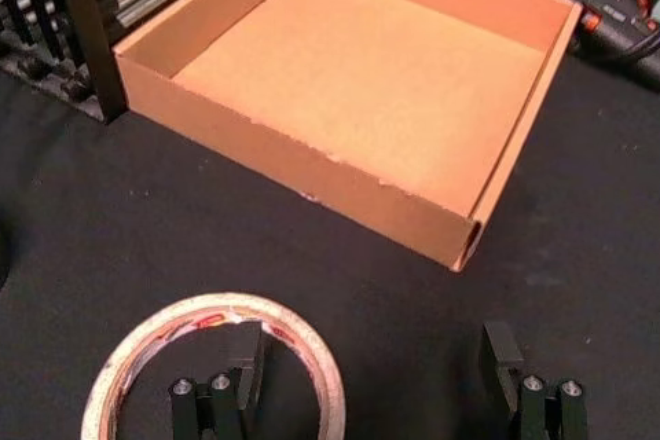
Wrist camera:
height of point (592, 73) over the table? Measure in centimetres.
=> 0.0
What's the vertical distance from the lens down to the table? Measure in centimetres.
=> 21.6
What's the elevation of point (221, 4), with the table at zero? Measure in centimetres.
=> 2.3
